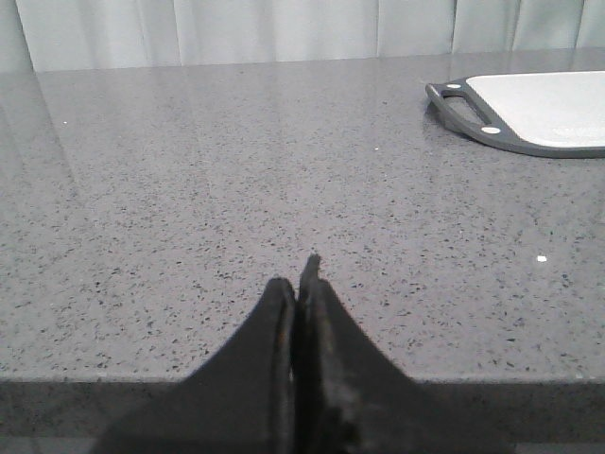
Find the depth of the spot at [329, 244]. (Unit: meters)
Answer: 0.271 m
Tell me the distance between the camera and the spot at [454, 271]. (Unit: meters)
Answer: 0.241 m
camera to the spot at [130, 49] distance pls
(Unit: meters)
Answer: 0.759 m
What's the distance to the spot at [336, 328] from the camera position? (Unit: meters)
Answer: 0.092 m
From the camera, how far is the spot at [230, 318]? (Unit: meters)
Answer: 0.220 m
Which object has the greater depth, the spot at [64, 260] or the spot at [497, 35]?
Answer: The spot at [497, 35]
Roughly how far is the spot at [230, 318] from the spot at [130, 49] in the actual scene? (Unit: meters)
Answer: 0.667 m
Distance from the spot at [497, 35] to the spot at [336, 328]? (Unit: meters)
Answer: 0.747 m
